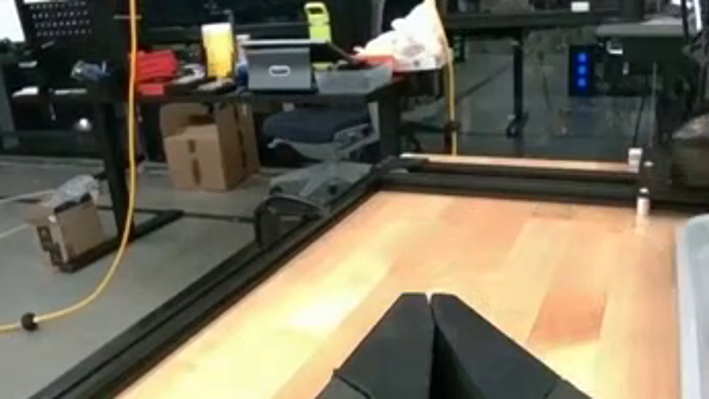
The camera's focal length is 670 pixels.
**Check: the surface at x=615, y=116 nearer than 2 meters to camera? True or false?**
false

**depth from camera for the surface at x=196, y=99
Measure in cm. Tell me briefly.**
Measured from the camera, the surface at x=196, y=99 is 228.8 centimeters away.

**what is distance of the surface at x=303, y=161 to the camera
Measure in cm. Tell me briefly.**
The range from the camera to the surface at x=303, y=161 is 395.6 centimeters.

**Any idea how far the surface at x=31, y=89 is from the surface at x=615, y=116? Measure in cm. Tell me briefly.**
The surface at x=615, y=116 lies at a distance from the surface at x=31, y=89 of about 276.9 centimeters.

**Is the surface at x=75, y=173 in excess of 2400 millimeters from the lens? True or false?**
true

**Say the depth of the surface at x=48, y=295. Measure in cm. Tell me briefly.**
Relative to the camera, the surface at x=48, y=295 sits at a depth of 264.8 centimeters.

